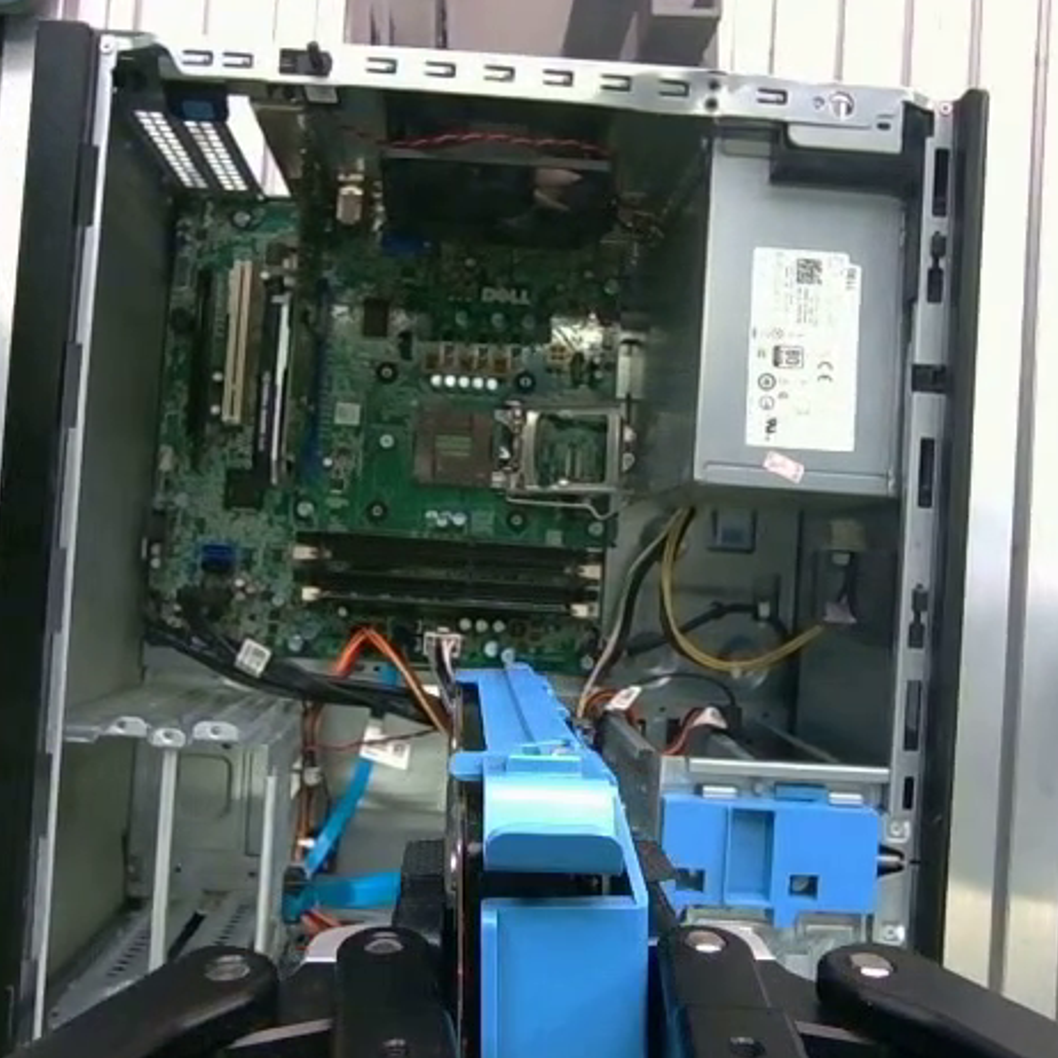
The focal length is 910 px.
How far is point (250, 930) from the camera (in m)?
0.441
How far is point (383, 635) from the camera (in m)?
0.470
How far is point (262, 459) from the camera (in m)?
0.417
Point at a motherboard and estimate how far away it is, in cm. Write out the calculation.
Pixel: (395, 449)
Opposite edges: (164, 419), (628, 454)
Span in pixels = √((628 − 164)² + (454 − 419)²) = 465 px
True span ≈ 24.5 cm
Distance = focal length × true span / span in pixels = 910 × 24.5 / 465 = 47.9 cm
